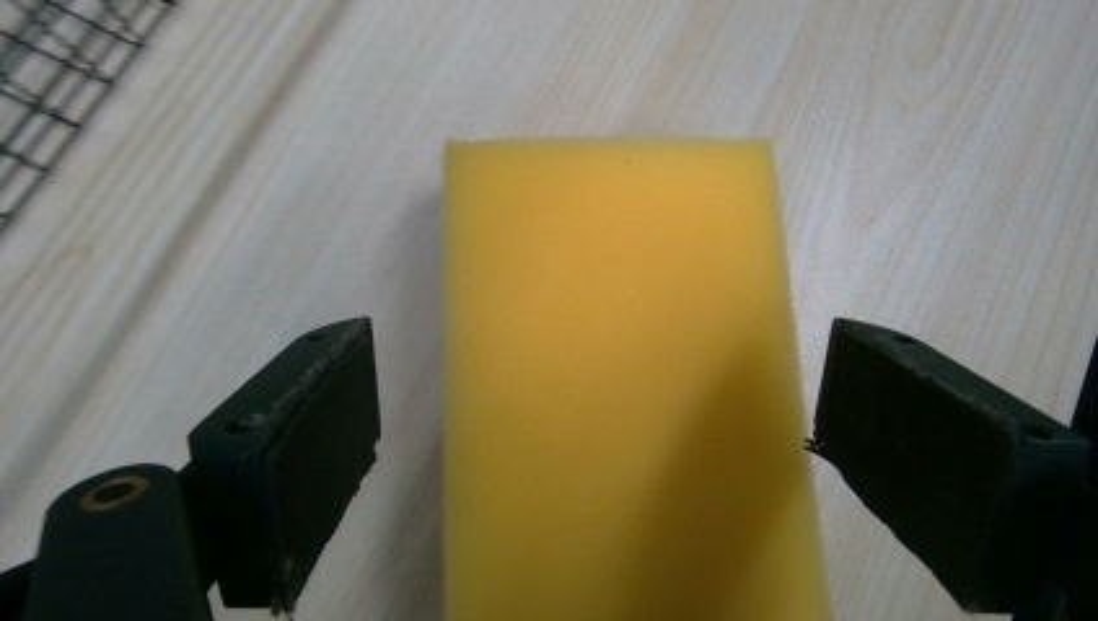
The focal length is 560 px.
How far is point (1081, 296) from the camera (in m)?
0.152
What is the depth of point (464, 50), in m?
0.150
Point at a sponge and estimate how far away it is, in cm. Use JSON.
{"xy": [622, 283], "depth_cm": 11.0}
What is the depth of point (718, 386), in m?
0.108
